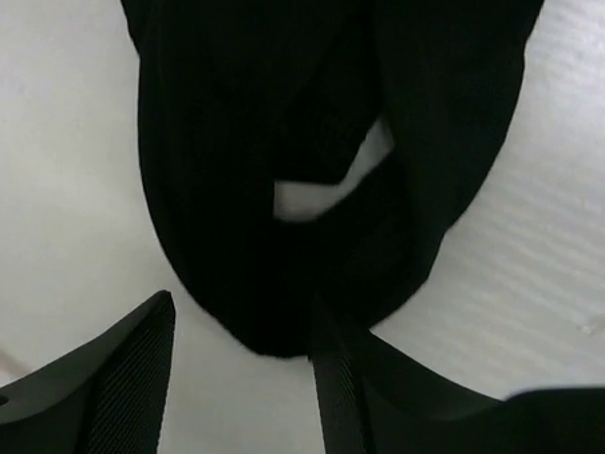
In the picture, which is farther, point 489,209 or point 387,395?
point 489,209

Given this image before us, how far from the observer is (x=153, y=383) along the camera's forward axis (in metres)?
0.12

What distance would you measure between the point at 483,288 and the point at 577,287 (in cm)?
2.3

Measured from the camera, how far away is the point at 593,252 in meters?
0.14

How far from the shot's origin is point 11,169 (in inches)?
7.27

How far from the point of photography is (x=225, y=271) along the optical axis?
157 millimetres

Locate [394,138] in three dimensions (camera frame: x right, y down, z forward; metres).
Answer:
(0.023, -0.023, 0.139)

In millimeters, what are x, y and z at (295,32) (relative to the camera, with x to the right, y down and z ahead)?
(-2, -49, 133)

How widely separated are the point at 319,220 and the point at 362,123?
3.0 centimetres

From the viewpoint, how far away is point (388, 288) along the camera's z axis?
149 millimetres

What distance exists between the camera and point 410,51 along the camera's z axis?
0.13m

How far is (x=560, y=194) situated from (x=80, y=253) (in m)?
0.15

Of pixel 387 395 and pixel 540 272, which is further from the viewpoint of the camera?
pixel 540 272

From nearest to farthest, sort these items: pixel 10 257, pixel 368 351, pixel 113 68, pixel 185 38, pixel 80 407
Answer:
pixel 80 407
pixel 368 351
pixel 185 38
pixel 113 68
pixel 10 257

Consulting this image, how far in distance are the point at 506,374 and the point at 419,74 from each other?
0.279ft

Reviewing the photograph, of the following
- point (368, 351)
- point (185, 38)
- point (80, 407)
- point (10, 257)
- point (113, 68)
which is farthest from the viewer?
point (10, 257)

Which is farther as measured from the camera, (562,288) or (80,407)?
(562,288)

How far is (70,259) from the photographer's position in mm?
185

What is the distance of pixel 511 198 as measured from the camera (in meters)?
0.14

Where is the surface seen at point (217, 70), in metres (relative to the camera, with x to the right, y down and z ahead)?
(-0.023, -0.041, 0.138)

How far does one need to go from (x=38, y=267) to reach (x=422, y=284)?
138 millimetres

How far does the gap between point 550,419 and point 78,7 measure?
0.18 metres

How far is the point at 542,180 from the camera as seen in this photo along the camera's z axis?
0.14 metres
